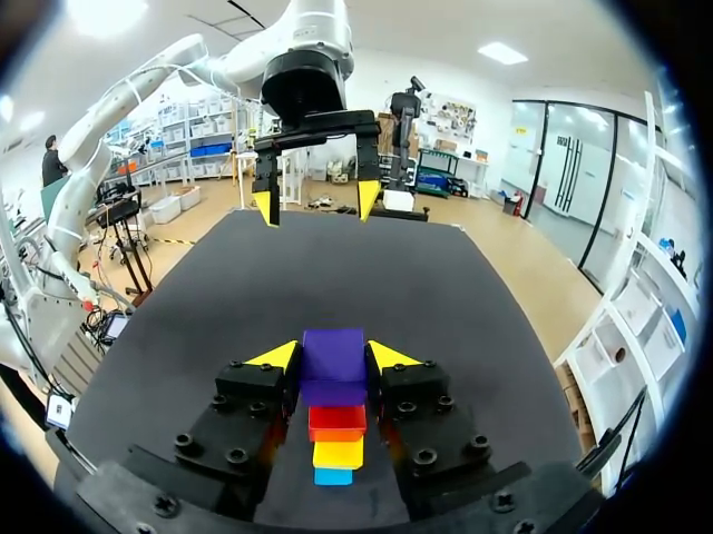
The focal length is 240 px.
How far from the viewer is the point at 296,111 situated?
20.2cm

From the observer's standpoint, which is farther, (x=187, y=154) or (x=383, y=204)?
(x=187, y=154)

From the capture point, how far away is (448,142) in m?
3.678

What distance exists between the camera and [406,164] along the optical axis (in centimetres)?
226.5

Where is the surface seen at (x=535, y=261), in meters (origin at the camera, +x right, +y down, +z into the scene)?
(2.235, 0.033, 2.037)

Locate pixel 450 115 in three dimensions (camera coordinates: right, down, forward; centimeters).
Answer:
(201.6, -266.5, 341.3)

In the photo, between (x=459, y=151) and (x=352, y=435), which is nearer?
(x=352, y=435)

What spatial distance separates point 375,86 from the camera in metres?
3.252

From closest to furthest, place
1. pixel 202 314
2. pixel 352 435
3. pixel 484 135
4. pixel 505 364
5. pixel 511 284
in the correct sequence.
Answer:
1. pixel 352 435
2. pixel 505 364
3. pixel 202 314
4. pixel 511 284
5. pixel 484 135

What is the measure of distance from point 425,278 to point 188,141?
4.901 metres

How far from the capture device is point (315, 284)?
384 mm

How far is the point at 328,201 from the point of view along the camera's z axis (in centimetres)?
293.9

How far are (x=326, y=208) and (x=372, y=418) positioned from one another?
2.714 m

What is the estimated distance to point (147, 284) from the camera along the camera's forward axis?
1.123m

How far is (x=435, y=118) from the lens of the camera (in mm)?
3485

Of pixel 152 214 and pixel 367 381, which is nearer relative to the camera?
pixel 367 381

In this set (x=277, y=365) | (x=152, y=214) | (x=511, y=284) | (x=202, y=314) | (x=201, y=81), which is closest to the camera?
(x=277, y=365)

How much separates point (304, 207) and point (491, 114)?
410.3 centimetres

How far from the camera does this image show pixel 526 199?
333.6 centimetres

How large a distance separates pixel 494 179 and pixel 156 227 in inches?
229.74

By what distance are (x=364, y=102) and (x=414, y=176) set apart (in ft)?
5.230

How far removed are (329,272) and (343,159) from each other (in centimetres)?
379.0

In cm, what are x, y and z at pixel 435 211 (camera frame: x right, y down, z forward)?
(126.7, -64.1, 297.4)
